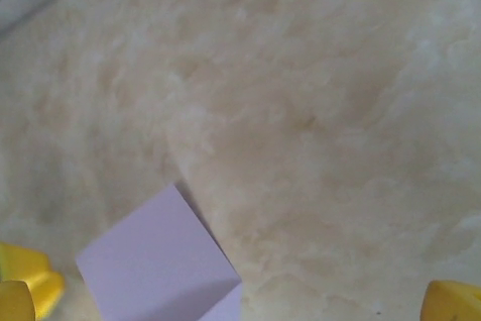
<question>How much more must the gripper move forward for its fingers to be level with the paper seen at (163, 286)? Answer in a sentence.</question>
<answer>Depth-wise, along the approach, the paper seen at (163, 286) lies in front of the fingers by 15.3 centimetres.</answer>
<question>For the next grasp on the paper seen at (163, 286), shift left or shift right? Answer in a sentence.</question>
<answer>To reach the paper seen at (163, 286), the hand has to go left.</answer>
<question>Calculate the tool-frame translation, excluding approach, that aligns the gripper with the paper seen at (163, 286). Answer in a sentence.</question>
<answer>In the end effector's frame, pointing the fingers straight at the paper seen at (163, 286) calls for a shift of 4.6 centimetres to the left and 14.6 centimetres down.</answer>
